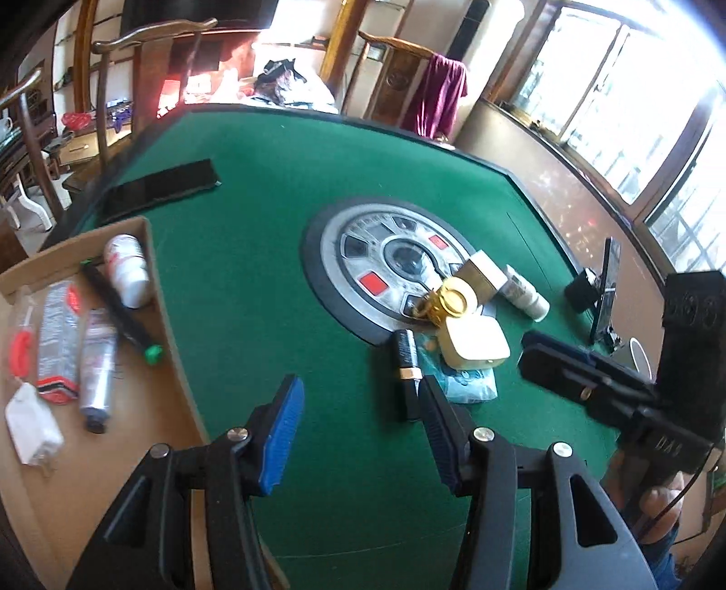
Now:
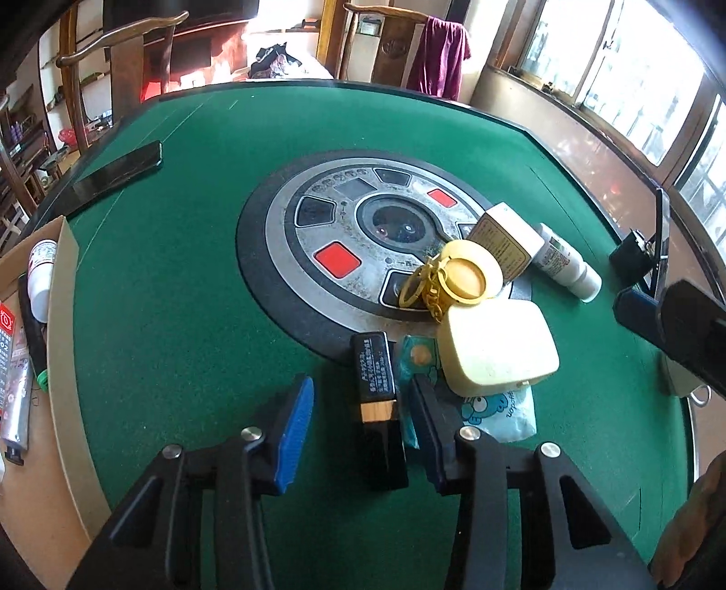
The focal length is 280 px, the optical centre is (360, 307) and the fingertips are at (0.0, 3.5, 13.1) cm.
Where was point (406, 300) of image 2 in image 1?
[418, 313]
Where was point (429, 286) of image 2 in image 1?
[434, 305]
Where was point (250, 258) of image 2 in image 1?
[314, 276]
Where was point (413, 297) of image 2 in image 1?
[423, 311]
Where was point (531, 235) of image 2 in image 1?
[499, 274]
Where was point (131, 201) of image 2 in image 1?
[195, 212]
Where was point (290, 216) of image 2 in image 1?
[338, 249]
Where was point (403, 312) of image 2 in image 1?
[415, 320]
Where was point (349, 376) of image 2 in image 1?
[388, 355]
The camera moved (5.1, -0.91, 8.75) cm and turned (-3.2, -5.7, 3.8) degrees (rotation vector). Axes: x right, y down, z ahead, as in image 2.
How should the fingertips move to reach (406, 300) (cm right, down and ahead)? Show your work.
Match in image 1: (418, 313)
Lens distortion: small
Without the rotation = (418, 313) rotated by (3.2, 5.7, -3.8) degrees = (448, 292)
Parallax in x = 448 − 406 = 42 px
Pixels from centre = 448 − 360 = 88 px
Depth = (focal length × move right − pixels from centre × move ahead) / parallax = (280 × 5.1 − 88 × 8.75) / 42 = (1428 − 770) / 42 = 658 / 42 = 15.7 cm
Right of the camera = (x − centre x) × depth / focal length = (406 − 360) × 15.7 / 280 = 2.6 cm
Down from the camera = (y − centre y) × depth / focal length = (300 − 307) × 15.7 / 280 = -0.4 cm
From the fingertips = (right, down, depth) − fingertips = (2.6, -0.4, 15.7) − (0.0, 3.5, 13.1) = (2.6, -3.9, 2.6) cm
Between the fingers? no
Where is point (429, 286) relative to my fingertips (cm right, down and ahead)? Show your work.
Match in image 1: (434, 305)
Lens distortion: small
Without the rotation = (434, 305) rotated by (3.2, 5.7, -3.8) degrees = (464, 283)
Parallax in x = 464 − 429 = 35 px
Pixels from centre = 464 − 360 = 104 px
Depth = (focal length × move right − pixels from centre × move ahead) / parallax = (280 × 5.1 − 104 × 8.75) / 35 = (1428 − 910) / 35 = 518 / 35 = 14.8 cm
Right of the camera = (x − centre x) × depth / focal length = (429 − 360) × 14.8 / 280 = 3.6 cm
Down from the camera = (y − centre y) × depth / focal length = (286 − 307) × 14.8 / 280 = -1.1 cm
From the fingertips = (right, down, depth) − fingertips = (3.6, -1.1, 14.8) − (0.0, 3.5, 13.1) = (3.6, -4.6, 1.7) cm
Between the fingers? no
